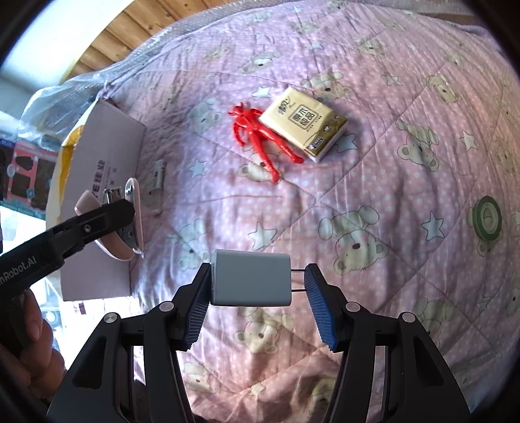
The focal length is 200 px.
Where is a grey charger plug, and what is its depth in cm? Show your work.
Location: (244, 278)
Edge pixels: (250, 306), (252, 251)
Apparent size = √((252 − 250)² + (306 − 251)²) = 55 px
Physical size ≈ 2.9 cm
Depth = focal length × physical size / apparent size = 200 × 2.9 / 55 = 10.5 cm
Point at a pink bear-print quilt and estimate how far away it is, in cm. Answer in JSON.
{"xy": [389, 216], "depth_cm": 15.5}
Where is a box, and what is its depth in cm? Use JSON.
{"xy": [304, 121], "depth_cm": 17.4}
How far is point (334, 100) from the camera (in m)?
0.191
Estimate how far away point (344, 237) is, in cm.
16.8
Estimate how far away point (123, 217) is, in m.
0.113
